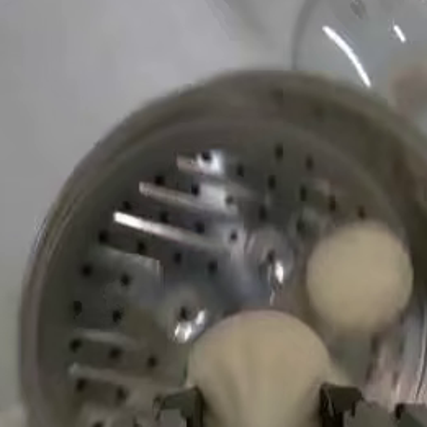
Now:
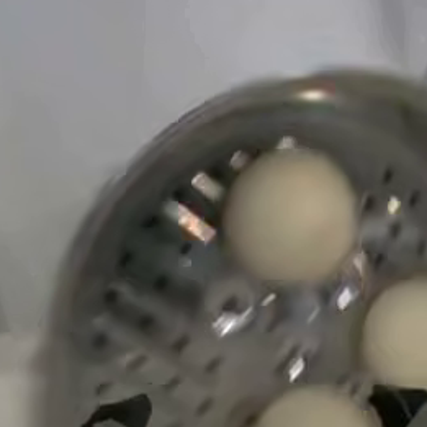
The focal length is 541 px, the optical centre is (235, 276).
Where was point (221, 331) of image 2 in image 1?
[183, 337]
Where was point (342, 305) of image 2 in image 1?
[280, 277]
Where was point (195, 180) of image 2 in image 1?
[117, 218]
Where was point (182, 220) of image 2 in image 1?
[113, 257]
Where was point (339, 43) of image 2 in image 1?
[205, 46]
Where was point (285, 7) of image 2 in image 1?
[145, 32]
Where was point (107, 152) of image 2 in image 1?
[33, 218]
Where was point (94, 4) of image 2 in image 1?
out of view
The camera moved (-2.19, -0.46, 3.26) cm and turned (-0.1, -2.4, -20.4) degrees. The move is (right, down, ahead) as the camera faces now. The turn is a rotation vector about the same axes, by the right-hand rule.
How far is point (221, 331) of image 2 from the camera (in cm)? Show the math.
Match in image 1: (183, 337)
Lens distortion: small
Corrected for the turn = (183, 337) rotated by (0.1, 2.4, 20.4) degrees = (188, 318)
Disparity in x = 188 - 221 = -33 px
Pixels from centre = 188 - 235 = -47 px
Depth = (focal length * move right - pixels from centre * move ahead) / disparity = (541 * (-2.19) - (-47) * 3.26) / (-33) = (-1184.79 - (-153.22)) / (-33) = -1031.57 / (-33) = 31.3 cm
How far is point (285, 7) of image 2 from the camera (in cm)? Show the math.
Match in image 1: (145, 32)
Lens distortion: small
Corrected for the turn = (145, 32) rotated by (0.1, 2.4, 20.4) degrees = (258, 19)
Disparity in x = 258 - 285 = -27 px
Pixels from centre = 258 - 235 = 23 px
Depth = (focal length * move right - pixels from centre * move ahead) / disparity = (541 * (-2.19) - 23 * 3.26) / (-27) = (-1184.79 - 74.98) / (-27) = -1259.77 / (-27) = 46.7 cm
